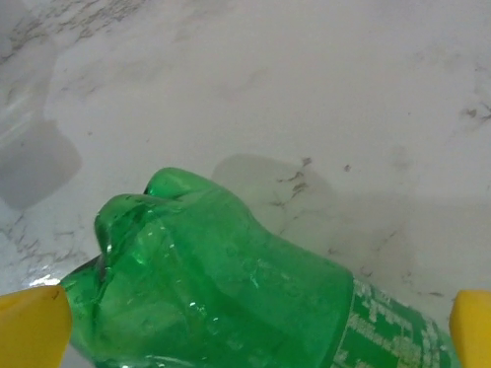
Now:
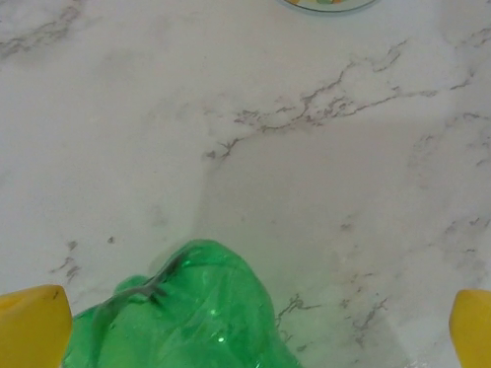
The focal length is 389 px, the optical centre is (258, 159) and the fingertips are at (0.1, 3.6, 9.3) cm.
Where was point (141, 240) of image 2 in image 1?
[377, 177]
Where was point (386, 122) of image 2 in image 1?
out of view
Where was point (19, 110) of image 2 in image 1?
[287, 16]
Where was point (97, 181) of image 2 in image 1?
[348, 105]
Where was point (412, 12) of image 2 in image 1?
out of view
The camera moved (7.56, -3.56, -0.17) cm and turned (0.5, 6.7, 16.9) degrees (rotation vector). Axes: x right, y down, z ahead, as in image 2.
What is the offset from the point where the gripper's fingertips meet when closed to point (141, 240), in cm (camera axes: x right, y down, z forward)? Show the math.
In image 1: (377, 177)
Lens distortion: small
Corrected for the turn = (377, 177) rotated by (-0.5, -6.7, -16.9) degrees = (330, 152)
Parallax in x = 330 - 141 = 189 px
Pixels from centre = 330 - 258 = 72 px
Depth = (focal length * move right - pixels from centre * move ahead) / parallax = (389 * 7.56 - 72 * (-0.17)) / 189 = (2940.84 - (-12.24)) / 189 = 2953.08 / 189 = 15.6 cm
Right of the camera = (x - centre x) * depth / focal length = (141 - 258) * 15.6 / 389 = -4.7 cm
Down from the camera = (y - centre y) * depth / focal length = (240 - 159) * 15.6 / 389 = 3.2 cm
From the fingertips = (right, down, depth) - fingertips = (-4.7, 3.2, 15.6) - (0.1, 3.6, 9.3) = (-4.8, -0.4, 6.3) cm
Between the fingers? no
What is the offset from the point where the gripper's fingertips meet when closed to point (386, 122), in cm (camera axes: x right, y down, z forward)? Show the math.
In image 1: out of view, so can't triangulate
Depth by eye: about 16.2 cm
Right of the camera = (x - centre x) * depth / focal length = (386 - 258) * 16.2 / 389 = 5.3 cm
Down from the camera = (y - centre y) * depth / focal length = (122 - 159) * 16.2 / 389 = -1.5 cm
From the fingertips = (right, down, depth) - fingertips = (5.3, -1.5, 16.2) - (0.1, 3.6, 9.3) = (5.2, -5.1, 6.9) cm
Between the fingers? no
